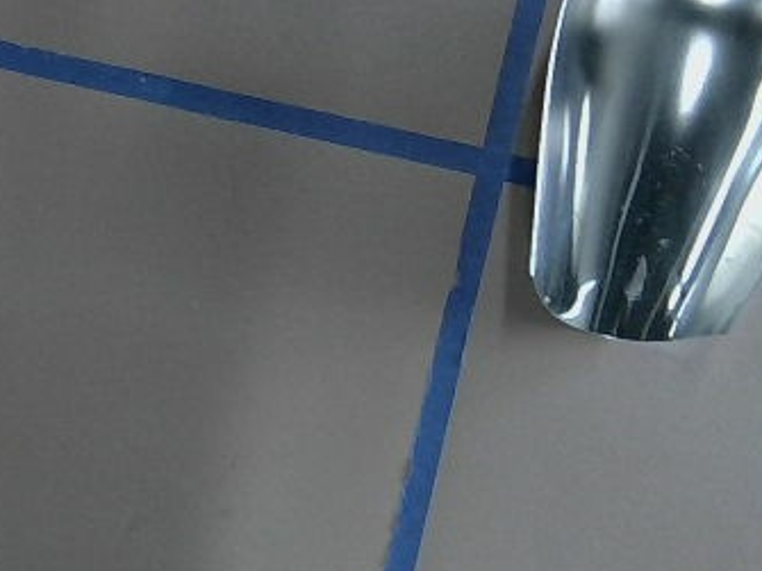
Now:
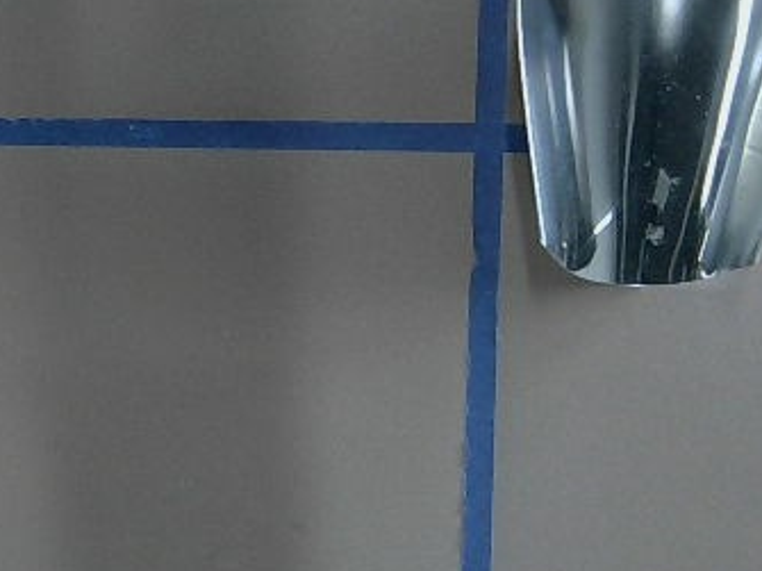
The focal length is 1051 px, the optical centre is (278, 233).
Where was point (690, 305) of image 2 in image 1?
[654, 366]
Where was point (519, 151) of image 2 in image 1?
[520, 183]
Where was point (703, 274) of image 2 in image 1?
[675, 337]
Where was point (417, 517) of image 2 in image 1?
[348, 526]
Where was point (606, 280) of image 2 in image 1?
[580, 326]
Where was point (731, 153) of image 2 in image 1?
[722, 226]
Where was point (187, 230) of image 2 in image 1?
[177, 193]
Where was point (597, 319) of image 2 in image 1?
[562, 362]
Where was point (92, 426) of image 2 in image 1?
[36, 372]
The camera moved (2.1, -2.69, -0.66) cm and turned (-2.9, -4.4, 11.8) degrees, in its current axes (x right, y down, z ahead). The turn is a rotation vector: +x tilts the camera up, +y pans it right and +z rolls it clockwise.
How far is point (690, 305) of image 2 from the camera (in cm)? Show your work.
Match in image 1: (654, 366)
Lens distortion: small
Without the rotation = (654, 366) rotated by (2.9, 4.4, -11.8) degrees = (760, 226)
Shift in y = 226 − 305 = -79 px
Pixels from centre = 226 − 233 = -7 px
Depth = (focal length × move down − pixels from centre × move ahead) / shift = (1051 × (-2.69) − (-7) × (-0.66)) / (-79) = (-2827.19 − 4.62) / (-79) = -2831.81 / (-79) = 35.8 cm
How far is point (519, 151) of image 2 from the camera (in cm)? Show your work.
Match in image 1: (520, 183)
Lens distortion: small
Without the rotation = (520, 183) rotated by (2.9, 4.4, -11.8) degrees = (586, 70)
Shift in y = 70 − 151 = -81 px
Pixels from centre = 70 − 233 = -163 px
Depth = (focal length × move down − pixels from centre × move ahead) / shift = (1051 × (-2.69) − (-163) × (-0.66)) / (-81) = (-2827.19 − 107.58) / (-81) = -2934.77 / (-81) = 36.2 cm
